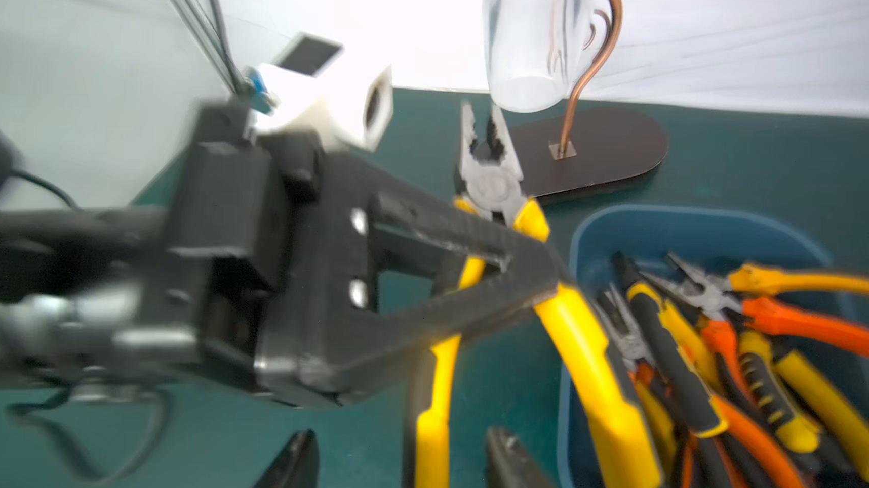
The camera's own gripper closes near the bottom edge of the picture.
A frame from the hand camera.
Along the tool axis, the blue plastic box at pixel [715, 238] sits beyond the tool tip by twenty-one centimetres.
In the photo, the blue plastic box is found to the right of the gripper.
